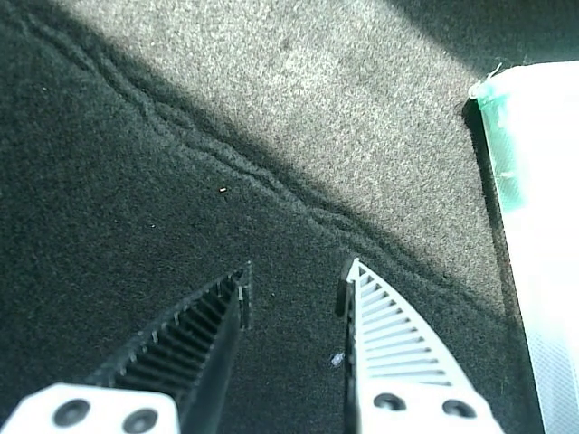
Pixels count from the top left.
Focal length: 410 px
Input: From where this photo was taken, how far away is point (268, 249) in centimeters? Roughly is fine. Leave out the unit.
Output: 19
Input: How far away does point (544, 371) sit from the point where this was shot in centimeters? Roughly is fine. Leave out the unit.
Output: 19
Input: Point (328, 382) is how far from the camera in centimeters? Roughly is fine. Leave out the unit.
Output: 19
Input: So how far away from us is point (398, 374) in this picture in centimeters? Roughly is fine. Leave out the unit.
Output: 9
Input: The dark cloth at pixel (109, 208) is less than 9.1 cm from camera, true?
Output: No.
